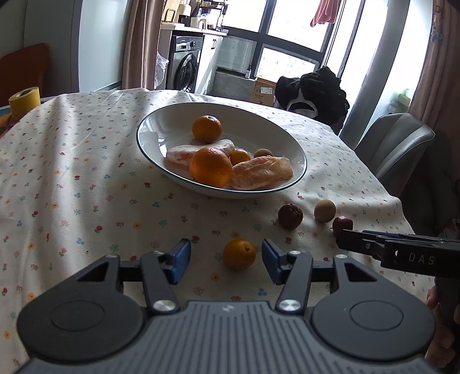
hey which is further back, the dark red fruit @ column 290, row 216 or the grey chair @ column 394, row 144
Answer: grey chair
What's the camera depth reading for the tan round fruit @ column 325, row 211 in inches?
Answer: 8.6
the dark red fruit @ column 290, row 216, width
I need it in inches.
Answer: 1.0
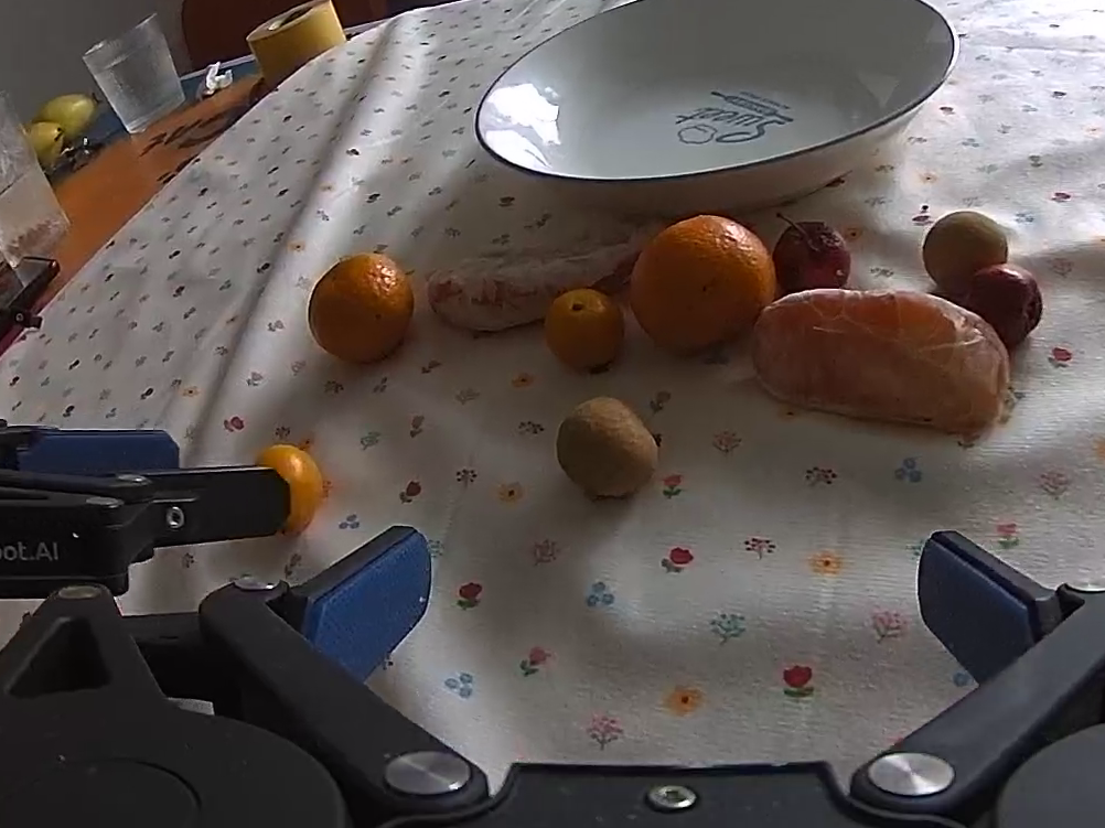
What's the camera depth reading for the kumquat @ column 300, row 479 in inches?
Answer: 8.9
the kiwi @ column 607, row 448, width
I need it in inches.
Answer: 1.0
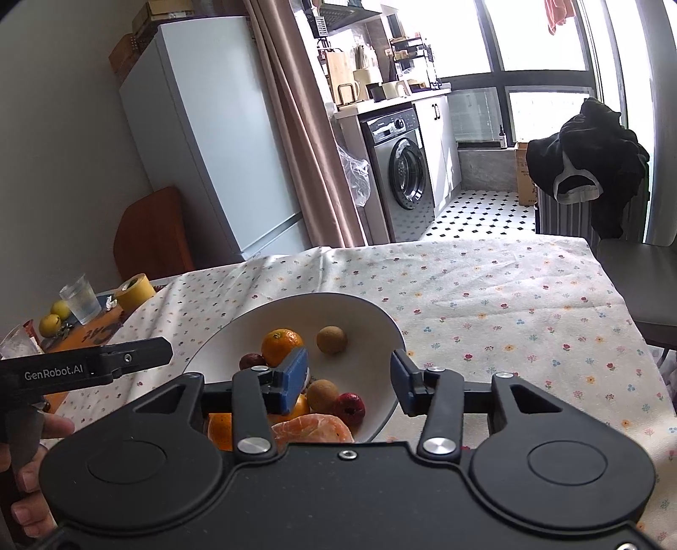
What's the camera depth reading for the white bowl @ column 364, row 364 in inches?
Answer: 10.0
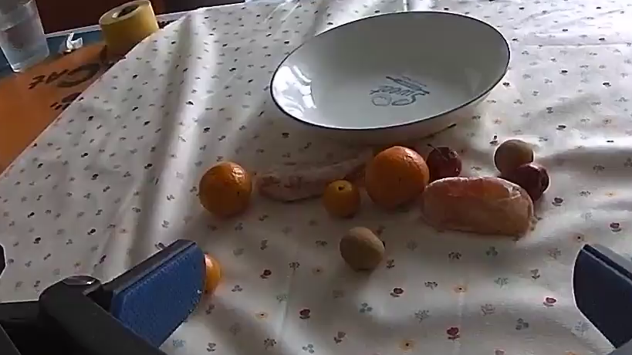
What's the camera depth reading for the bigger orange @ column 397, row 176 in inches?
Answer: 14.5
